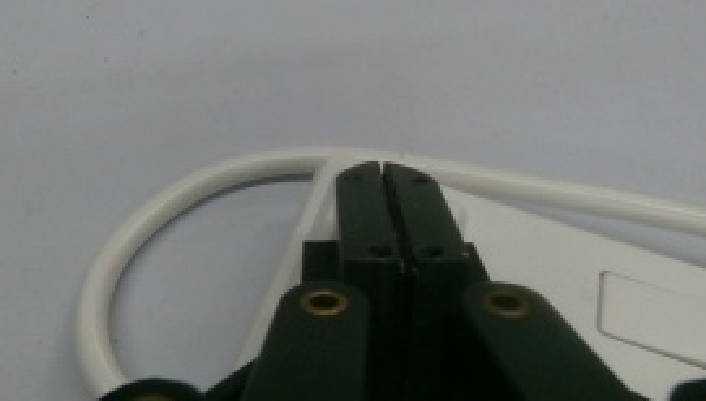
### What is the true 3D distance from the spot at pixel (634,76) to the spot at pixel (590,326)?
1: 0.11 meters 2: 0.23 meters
1: 0.11 meters

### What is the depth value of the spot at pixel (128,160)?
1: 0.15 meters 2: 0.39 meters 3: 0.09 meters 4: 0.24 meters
1: 0.15 meters

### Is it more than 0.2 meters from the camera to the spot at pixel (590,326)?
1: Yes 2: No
2: No

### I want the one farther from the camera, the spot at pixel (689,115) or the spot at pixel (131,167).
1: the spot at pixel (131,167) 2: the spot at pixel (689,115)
2: the spot at pixel (689,115)

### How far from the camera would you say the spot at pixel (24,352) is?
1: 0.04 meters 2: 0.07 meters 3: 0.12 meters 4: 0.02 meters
3: 0.12 meters

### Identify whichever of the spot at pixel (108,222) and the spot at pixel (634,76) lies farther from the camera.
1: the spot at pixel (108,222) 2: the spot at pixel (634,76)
2: the spot at pixel (634,76)

